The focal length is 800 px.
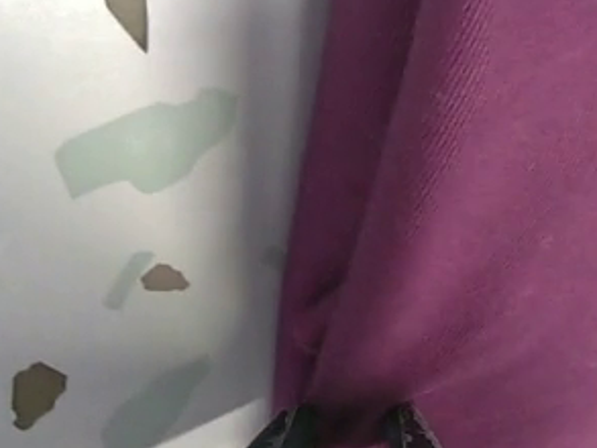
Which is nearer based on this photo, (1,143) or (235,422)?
(1,143)

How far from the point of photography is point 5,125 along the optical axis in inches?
3.89

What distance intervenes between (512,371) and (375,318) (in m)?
0.04

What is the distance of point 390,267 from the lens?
12.8 centimetres

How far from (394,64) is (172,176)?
36 millimetres

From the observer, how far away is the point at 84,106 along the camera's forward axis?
0.340 feet

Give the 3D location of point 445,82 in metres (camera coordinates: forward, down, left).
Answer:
(0.113, -0.020, -0.021)

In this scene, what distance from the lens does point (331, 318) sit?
142 millimetres

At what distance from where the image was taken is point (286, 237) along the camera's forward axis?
0.14 metres

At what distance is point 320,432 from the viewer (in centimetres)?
15.0

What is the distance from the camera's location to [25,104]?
0.10 meters

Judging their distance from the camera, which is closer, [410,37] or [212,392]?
[410,37]

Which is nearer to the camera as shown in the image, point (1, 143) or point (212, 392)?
point (1, 143)

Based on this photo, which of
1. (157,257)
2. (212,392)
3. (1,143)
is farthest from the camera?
(212,392)

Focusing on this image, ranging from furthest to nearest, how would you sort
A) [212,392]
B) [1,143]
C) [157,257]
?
[212,392], [157,257], [1,143]

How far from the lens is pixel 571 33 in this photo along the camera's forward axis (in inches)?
4.70

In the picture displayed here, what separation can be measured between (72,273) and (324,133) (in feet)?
0.14

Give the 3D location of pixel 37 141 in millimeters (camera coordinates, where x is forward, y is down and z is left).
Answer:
(102, -10, 32)

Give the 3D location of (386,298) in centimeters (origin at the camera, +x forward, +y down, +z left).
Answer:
(13.1, 1.2, -1.5)

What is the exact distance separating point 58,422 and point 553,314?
95 millimetres

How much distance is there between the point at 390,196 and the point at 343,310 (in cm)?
2.4

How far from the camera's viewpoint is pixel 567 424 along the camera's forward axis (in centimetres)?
18.5

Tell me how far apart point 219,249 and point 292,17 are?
0.04 m
